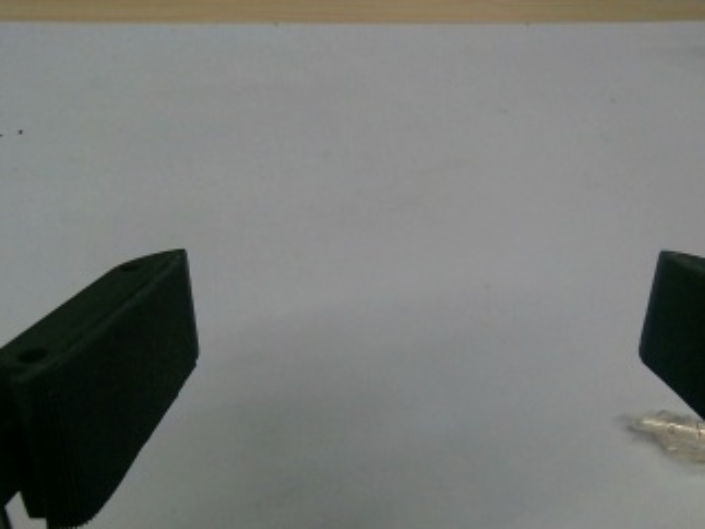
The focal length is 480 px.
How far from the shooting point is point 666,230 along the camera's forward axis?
24.4 cm

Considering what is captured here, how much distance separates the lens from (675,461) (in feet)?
0.54

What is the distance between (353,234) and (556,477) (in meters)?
0.12

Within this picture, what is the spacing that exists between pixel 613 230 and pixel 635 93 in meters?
0.15

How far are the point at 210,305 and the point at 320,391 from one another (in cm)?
5.5

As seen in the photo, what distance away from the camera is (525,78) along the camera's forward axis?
32.3cm

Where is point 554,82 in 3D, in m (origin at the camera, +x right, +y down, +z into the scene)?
(0.142, -0.128, 0.325)

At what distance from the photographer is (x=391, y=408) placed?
16.9 centimetres

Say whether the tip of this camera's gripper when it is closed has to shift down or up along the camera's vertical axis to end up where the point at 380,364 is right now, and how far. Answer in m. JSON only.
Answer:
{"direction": "down", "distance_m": 0.036}

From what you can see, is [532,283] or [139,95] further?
[139,95]

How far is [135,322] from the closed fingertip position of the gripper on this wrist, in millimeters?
63

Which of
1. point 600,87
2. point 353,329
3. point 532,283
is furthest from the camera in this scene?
point 600,87

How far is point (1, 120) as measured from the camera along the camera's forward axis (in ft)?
0.78

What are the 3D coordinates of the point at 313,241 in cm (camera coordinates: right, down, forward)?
(-1.6, -1.0, 21.3)

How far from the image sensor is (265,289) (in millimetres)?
194

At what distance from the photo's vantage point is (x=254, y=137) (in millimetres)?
251

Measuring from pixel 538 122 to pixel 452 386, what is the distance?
195 millimetres

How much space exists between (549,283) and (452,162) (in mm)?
86

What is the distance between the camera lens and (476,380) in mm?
179

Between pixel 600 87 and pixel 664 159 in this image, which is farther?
pixel 600 87

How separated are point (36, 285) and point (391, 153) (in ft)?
0.55

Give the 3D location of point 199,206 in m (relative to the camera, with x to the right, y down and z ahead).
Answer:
(-0.067, -0.026, 0.218)

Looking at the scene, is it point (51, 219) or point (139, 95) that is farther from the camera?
point (139, 95)

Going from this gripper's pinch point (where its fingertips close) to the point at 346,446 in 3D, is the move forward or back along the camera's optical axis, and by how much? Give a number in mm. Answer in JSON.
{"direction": "forward", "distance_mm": 49}

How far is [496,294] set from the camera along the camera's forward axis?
8.08 inches

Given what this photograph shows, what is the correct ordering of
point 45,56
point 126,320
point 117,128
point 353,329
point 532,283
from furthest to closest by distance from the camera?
1. point 45,56
2. point 117,128
3. point 532,283
4. point 353,329
5. point 126,320

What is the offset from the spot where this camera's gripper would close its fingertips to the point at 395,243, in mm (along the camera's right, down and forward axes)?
(2, -12, 106)
